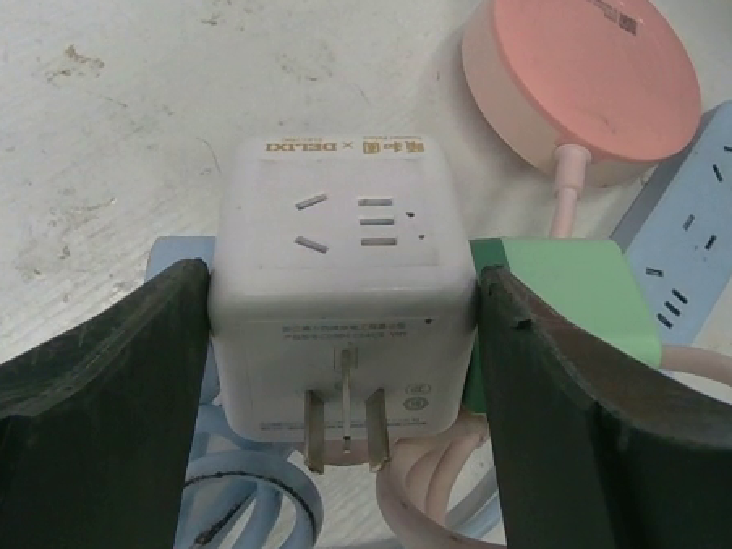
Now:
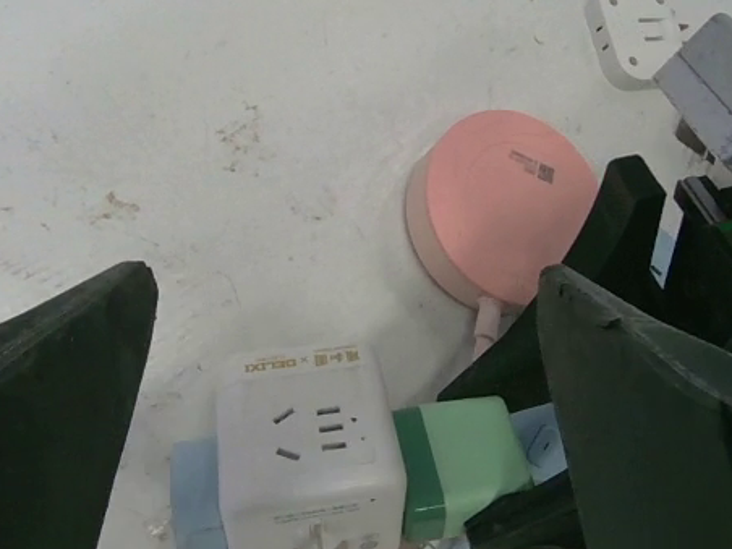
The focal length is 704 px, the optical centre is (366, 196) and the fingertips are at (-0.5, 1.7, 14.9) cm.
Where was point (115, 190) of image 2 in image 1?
[76, 43]
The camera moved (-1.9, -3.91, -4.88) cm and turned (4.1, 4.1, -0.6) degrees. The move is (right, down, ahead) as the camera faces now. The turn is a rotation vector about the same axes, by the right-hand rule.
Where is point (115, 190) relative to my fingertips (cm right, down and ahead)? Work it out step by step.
Match in image 1: (76, 43)
Lens distortion: small
Without the rotation = (76, 43) rotated by (-4.1, -4.1, 0.6) degrees = (21, 88)
Parallax in y = 88 - 190 = -102 px
Pixels from centre = 88 - 196 = -108 px
Depth = (focal length * move down - pixels from centre * move ahead) / parallax = (704 * (-3.91) - (-108) * (-4.88)) / (-102) = (-2752.64 - 527.04) / (-102) = -3279.68 / (-102) = 32.2 cm
Right of the camera = (x - centre x) * depth / focal length = (115 - 366) * 32.2 / 704 = -11.5 cm
Down from the camera = (y - centre y) * depth / focal length = (190 - 196) * 32.2 / 704 = -0.3 cm
Offset = (right, down, depth) - fingertips = (-11.5, -0.3, 32.2) - (-0.5, 1.7, 14.9) = (-11.0, -2.0, 17.3) cm
Between the fingers? no
